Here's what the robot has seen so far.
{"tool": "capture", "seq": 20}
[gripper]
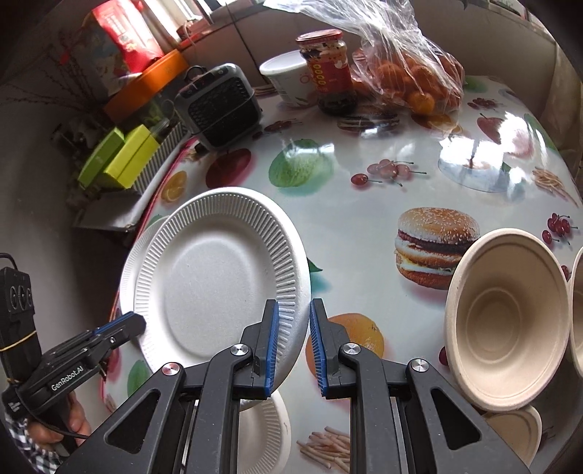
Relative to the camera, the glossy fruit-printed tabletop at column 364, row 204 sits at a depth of 21.7 cm.
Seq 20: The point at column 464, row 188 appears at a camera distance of 18.4 cm.
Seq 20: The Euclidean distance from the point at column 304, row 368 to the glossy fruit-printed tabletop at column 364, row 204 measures 16.6 cm.
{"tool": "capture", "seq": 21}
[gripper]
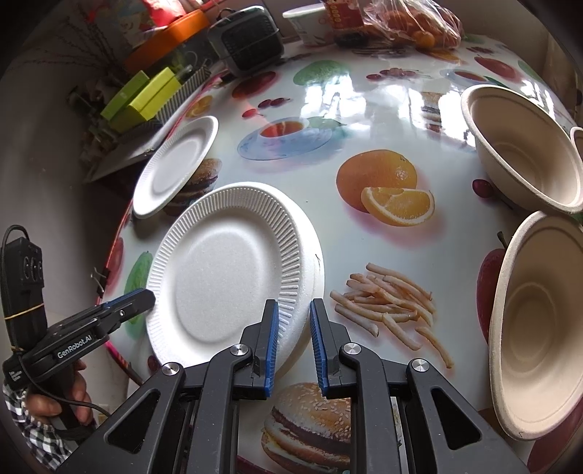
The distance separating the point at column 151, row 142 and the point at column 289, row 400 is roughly 54.1 cm.
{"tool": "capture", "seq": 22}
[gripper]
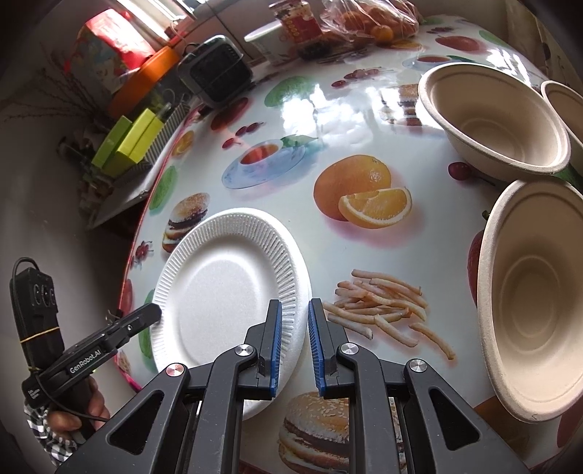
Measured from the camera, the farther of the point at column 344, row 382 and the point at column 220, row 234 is the point at column 220, row 234.
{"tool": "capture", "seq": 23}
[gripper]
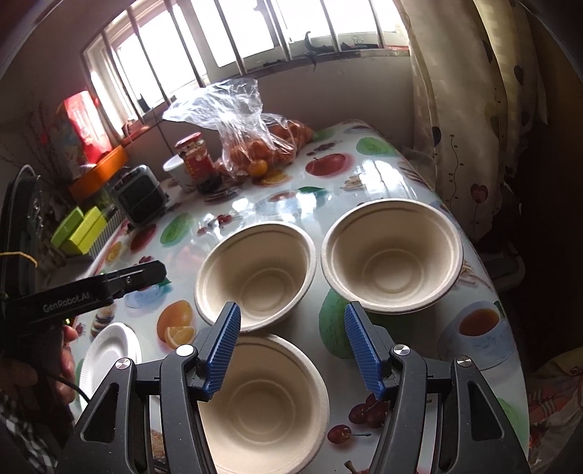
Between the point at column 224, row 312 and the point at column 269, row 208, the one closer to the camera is the point at column 224, row 312.
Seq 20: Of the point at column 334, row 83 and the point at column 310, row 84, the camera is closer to the point at column 334, row 83.
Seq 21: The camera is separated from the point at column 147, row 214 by 23.5 cm.
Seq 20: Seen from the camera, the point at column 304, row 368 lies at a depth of 17.1 cm.
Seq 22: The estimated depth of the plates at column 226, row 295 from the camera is 17.5 cm.
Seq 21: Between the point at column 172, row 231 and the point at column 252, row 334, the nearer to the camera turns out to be the point at column 252, row 334.
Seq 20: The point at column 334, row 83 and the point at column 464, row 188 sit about 21.9 cm from each other.
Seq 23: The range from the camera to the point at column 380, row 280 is 21.6 cm.
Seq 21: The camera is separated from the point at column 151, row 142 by 39.7 cm.
